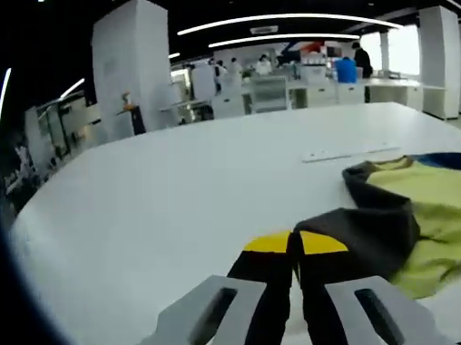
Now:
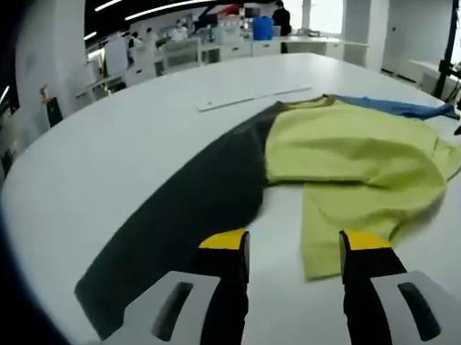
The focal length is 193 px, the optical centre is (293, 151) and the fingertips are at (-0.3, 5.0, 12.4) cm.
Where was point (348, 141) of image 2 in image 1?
[423, 204]
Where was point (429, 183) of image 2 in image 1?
out of view
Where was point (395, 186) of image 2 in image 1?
[451, 241]
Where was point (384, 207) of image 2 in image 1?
[440, 257]
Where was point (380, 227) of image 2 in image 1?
[435, 271]
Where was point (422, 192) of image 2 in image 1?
out of view
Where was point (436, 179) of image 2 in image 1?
out of view
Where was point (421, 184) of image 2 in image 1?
out of view
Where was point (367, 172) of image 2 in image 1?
[434, 230]
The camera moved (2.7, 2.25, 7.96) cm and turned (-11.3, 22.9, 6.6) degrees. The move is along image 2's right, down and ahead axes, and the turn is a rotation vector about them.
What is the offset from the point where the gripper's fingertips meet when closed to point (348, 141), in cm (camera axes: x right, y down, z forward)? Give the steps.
Match in image 1: (423, 204)
Lens distortion: too large to triangulate
Depth ~ 23.9 cm
Right of the camera ~ 7.0 cm
Down from the camera ~ -1.3 cm
Offset = (right, down, depth) - fingertips = (7.0, -1.3, 23.9) - (-0.3, 5.0, 12.4) = (7.3, -6.3, 11.5) cm
Would the fingertips close on that exact spot? no
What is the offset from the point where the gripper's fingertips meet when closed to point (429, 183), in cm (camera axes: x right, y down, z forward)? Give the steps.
Match in image 1: out of view, so can't triangulate
Depth ~ 18.7 cm
Right of the camera ~ 16.2 cm
Down from the camera ~ 3.8 cm
Offset = (right, down, depth) - fingertips = (16.2, 3.8, 18.7) - (-0.3, 5.0, 12.4) = (16.5, -1.2, 6.3) cm
Would the fingertips close on that exact spot? no
